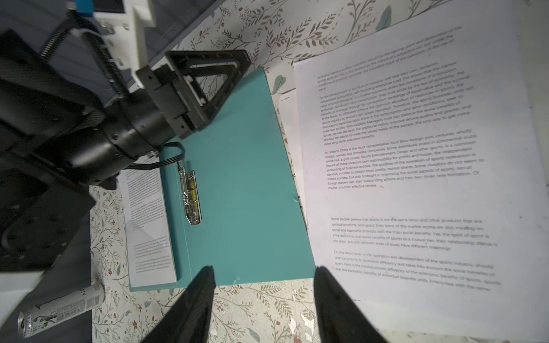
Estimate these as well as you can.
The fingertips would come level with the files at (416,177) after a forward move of 4.7 in.
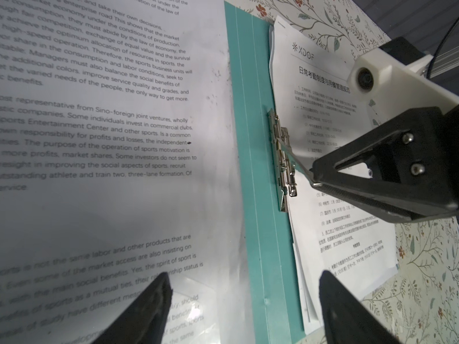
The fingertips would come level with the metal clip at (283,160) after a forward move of 4.6 in.
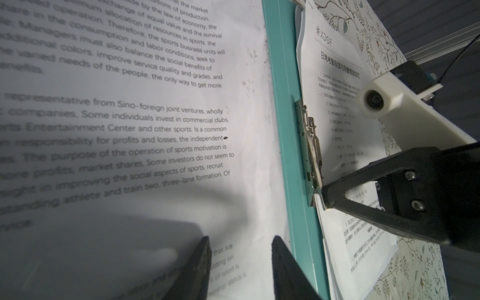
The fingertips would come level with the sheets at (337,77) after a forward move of 6.7 in.
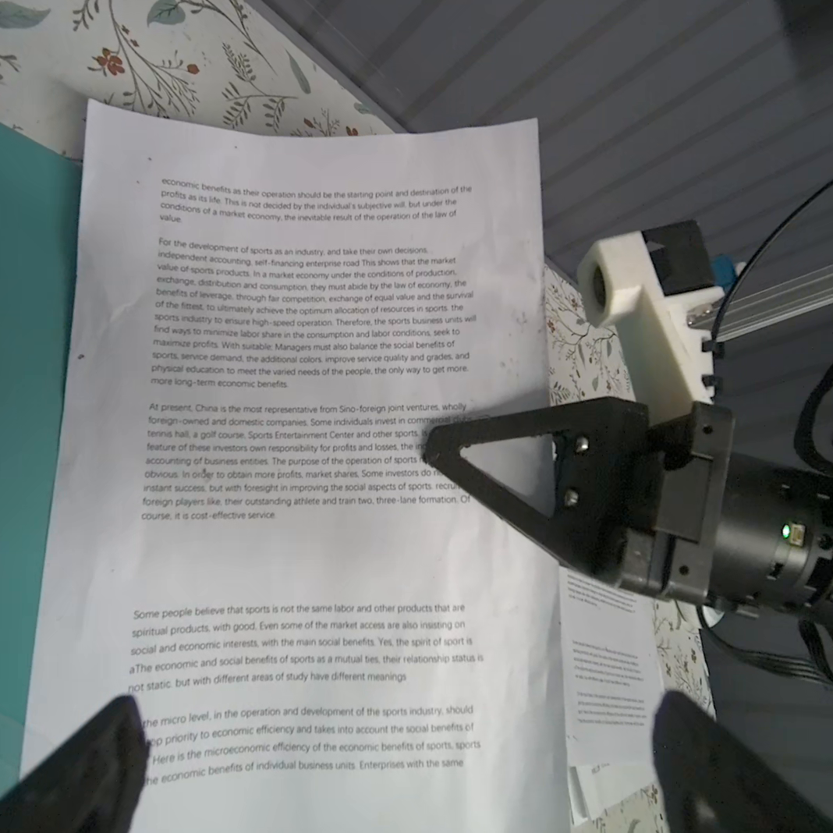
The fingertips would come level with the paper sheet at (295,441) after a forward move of 5.6 in.
